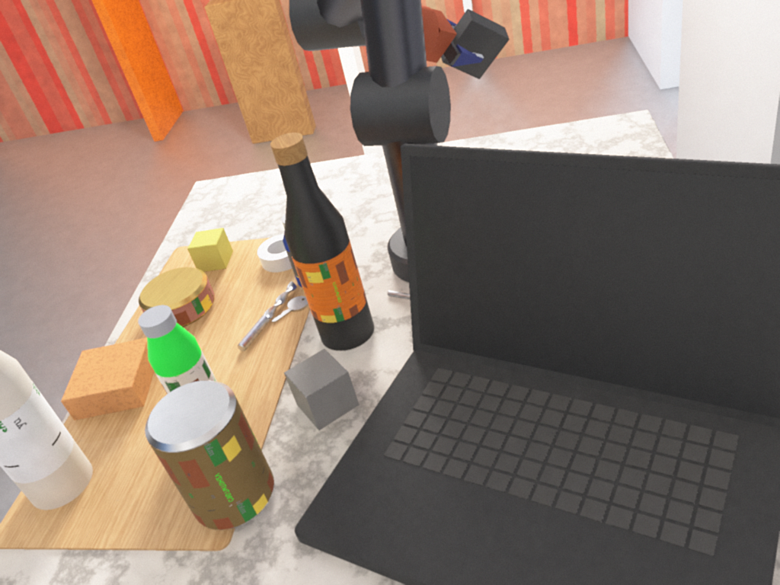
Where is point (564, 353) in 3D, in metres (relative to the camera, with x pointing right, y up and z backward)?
(0.153, -0.053, -0.626)

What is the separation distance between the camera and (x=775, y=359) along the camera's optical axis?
21.11 inches

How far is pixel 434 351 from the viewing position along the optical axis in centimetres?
70.1

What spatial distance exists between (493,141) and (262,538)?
687 mm

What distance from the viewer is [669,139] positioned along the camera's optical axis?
9.018 feet

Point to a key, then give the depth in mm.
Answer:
(293, 306), 823 mm

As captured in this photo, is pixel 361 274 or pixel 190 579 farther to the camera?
pixel 361 274

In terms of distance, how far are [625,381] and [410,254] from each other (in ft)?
0.730

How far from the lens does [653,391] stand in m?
0.596

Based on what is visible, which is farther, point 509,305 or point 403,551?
point 509,305

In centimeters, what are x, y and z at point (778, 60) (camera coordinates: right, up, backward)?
(83.6, 49.9, -152.9)

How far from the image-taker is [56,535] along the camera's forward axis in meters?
0.631

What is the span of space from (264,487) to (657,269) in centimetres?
36.7

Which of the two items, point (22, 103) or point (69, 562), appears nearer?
point (69, 562)

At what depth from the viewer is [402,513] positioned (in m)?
0.564

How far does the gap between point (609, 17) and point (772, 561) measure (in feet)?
11.780

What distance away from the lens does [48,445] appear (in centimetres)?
62.7

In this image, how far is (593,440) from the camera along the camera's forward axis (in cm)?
58.0
